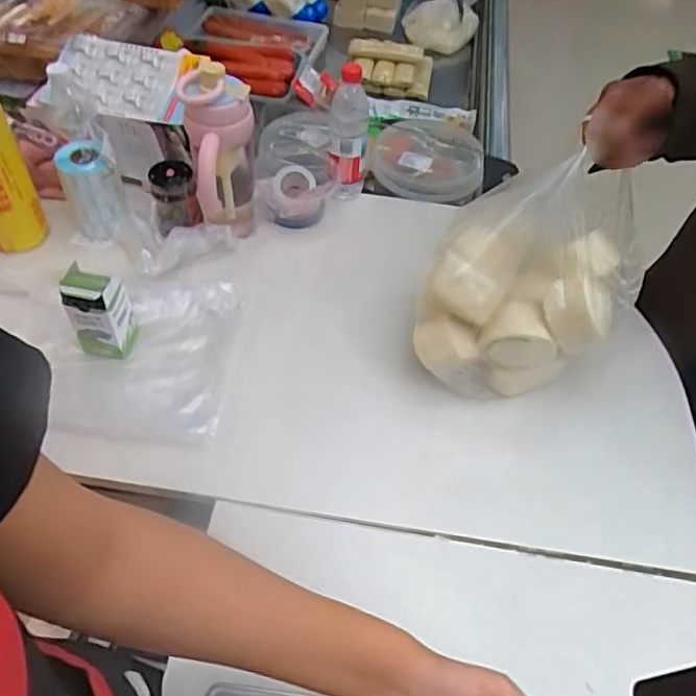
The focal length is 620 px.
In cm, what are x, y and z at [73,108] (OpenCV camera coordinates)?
(-43.5, -38.0, 96.8)

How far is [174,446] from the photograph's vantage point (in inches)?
29.65

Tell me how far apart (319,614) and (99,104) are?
0.893 m

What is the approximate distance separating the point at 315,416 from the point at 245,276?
0.285 meters

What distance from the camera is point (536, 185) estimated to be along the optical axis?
726mm

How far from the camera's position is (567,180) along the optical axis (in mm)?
713

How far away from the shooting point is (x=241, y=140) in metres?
0.878

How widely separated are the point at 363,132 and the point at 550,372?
1.669 ft

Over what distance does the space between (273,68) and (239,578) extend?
1447 mm

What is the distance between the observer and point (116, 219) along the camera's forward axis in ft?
3.192

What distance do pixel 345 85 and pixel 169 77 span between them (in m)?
0.282

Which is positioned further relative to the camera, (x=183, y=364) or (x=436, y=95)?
(x=436, y=95)

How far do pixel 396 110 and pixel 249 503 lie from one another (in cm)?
118.6

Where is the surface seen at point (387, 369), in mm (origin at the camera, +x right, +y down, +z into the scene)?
(57, 31, 887)

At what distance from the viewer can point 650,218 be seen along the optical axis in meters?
1.062

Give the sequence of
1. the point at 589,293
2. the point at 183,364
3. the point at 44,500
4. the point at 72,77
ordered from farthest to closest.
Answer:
the point at 72,77 → the point at 183,364 → the point at 589,293 → the point at 44,500

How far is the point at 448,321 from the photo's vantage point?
0.813 metres

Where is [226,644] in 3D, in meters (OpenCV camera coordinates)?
(-0.081, 0.199, 0.418)

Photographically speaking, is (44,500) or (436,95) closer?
(44,500)

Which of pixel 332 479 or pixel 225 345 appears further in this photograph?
pixel 225 345

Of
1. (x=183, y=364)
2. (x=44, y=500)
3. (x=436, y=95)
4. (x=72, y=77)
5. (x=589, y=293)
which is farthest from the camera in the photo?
(x=436, y=95)

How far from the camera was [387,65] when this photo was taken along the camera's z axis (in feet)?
5.821

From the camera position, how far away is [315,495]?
74.3 cm
